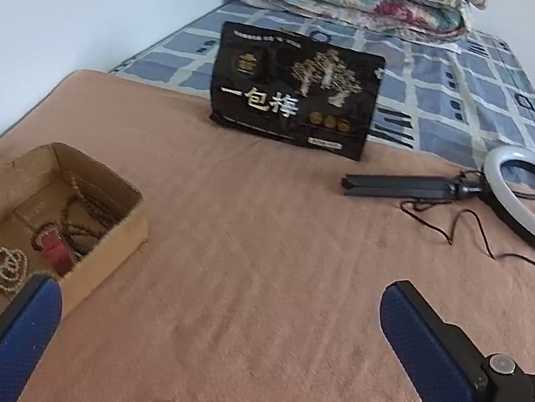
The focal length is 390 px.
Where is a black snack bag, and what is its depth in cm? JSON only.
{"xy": [289, 88], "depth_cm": 52.2}
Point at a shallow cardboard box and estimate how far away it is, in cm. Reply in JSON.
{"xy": [27, 192], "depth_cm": 43.9}
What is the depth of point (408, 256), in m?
0.397
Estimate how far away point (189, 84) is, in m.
0.710
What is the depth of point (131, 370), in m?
0.297
